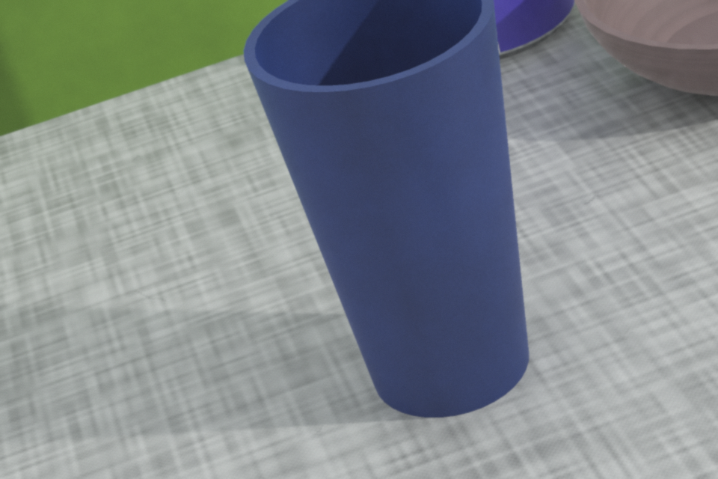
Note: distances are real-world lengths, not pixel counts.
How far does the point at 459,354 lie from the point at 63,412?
132mm

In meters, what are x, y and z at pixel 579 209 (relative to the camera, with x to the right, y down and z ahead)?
(0.071, -0.010, 0.571)

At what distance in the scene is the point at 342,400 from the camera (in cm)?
51.6

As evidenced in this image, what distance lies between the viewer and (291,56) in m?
0.48

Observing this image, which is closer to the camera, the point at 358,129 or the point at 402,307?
the point at 358,129

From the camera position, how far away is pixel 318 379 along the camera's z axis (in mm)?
527

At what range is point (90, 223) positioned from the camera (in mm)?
632

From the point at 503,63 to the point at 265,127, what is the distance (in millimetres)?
92

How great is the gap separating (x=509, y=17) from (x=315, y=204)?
8.34 inches

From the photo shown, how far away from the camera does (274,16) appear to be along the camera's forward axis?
475 millimetres

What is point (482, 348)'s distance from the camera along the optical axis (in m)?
0.49

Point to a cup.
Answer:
(404, 186)

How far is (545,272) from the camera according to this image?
546mm

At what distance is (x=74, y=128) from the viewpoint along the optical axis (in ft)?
2.28

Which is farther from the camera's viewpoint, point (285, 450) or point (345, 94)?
point (285, 450)

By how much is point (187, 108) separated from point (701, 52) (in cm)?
21.4

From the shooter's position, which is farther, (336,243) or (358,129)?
(336,243)

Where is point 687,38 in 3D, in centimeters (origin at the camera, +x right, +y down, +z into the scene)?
(11.8, -7.2, 63.8)
